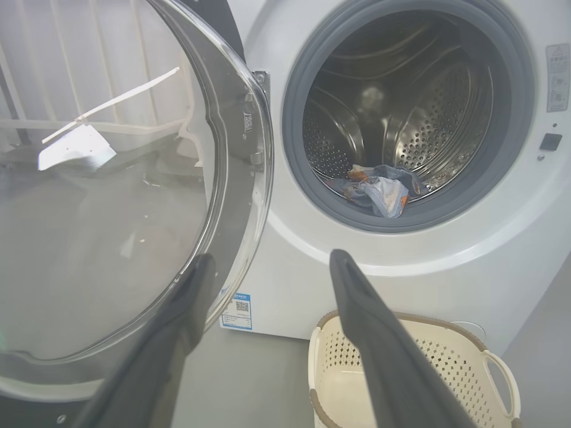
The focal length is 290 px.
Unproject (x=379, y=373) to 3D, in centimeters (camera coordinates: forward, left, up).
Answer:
(6.3, -2.1, -3.6)

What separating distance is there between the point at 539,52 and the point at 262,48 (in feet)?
1.141

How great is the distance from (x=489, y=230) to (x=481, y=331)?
0.725ft

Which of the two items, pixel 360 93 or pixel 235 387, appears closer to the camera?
pixel 235 387

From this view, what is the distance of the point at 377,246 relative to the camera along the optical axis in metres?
0.505

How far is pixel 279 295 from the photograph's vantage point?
0.566 m

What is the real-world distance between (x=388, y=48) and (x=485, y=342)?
67.1cm

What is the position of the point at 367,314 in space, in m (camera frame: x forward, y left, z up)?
(0.073, -0.021, -0.026)

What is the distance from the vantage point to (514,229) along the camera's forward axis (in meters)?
0.441

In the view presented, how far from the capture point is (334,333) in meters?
0.552

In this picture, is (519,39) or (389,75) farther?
(389,75)

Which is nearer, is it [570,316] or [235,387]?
[235,387]

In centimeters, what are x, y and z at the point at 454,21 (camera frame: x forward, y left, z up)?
(36.2, -21.1, 24.2)

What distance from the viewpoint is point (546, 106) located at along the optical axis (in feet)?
1.228

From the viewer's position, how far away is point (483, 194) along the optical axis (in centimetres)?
43.7

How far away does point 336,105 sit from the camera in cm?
75.5

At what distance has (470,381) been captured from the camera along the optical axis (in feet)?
1.577

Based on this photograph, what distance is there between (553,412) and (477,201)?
1.479 feet

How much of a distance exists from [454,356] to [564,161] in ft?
1.211

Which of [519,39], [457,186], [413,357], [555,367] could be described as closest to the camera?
[413,357]

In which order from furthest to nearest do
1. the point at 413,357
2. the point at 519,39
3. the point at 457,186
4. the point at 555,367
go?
the point at 555,367 → the point at 457,186 → the point at 519,39 → the point at 413,357

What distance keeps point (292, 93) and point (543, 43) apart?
12.34 inches

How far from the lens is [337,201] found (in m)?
0.483
